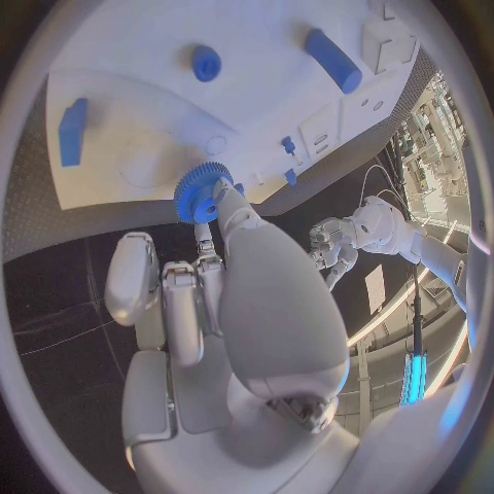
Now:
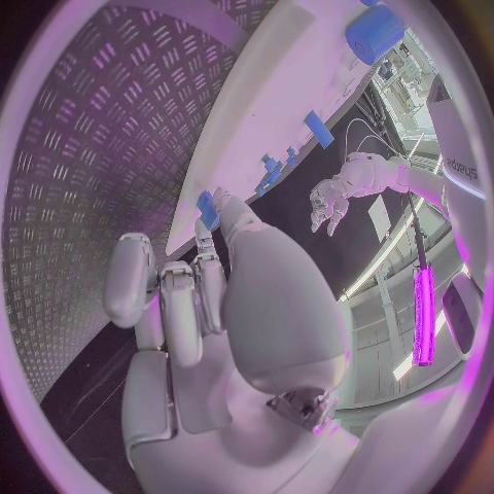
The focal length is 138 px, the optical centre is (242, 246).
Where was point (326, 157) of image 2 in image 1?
[334, 207]
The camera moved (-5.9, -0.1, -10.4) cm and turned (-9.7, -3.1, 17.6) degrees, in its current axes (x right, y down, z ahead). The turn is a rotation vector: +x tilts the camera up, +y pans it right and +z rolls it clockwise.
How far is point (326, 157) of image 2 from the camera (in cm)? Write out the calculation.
Same point in image 1: (334, 207)
Lens distortion: too large to triangulate
Depth by eye ≈ 69.1 cm
